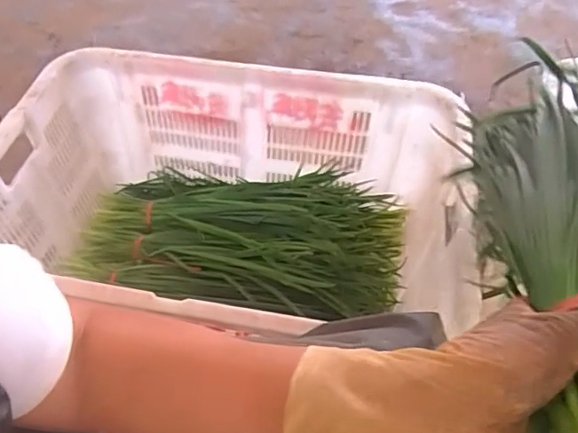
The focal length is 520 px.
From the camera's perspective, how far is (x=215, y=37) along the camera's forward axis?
162.8cm

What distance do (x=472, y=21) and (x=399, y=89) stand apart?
3.731 ft

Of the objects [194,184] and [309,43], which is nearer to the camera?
[194,184]

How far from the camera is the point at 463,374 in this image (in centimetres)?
23.8

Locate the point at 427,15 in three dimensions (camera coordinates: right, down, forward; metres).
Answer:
(0.440, -0.643, 1.757)

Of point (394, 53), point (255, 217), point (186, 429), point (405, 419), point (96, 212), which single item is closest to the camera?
point (405, 419)

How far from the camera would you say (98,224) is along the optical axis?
1.029 meters

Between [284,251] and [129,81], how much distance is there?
0.401 m

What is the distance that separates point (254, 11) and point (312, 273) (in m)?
1.185

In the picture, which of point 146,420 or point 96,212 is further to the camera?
point 96,212

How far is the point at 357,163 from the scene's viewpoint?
98.9cm

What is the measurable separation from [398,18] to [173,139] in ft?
3.514

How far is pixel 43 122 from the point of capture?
83.0 cm

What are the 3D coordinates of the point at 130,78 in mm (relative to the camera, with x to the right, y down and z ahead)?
(-277, -240, 905)

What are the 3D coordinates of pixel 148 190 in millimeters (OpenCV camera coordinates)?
(-294, -55, 1079)

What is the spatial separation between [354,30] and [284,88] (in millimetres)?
948

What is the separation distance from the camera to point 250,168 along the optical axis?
3.374 ft

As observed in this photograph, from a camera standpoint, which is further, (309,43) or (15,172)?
(309,43)

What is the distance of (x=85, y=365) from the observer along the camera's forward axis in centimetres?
30.5

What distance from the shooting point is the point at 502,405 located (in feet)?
0.762

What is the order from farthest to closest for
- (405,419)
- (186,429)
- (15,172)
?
(15,172), (186,429), (405,419)

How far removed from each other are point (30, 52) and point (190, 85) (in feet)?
2.951

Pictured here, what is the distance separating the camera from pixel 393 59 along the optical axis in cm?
161.0
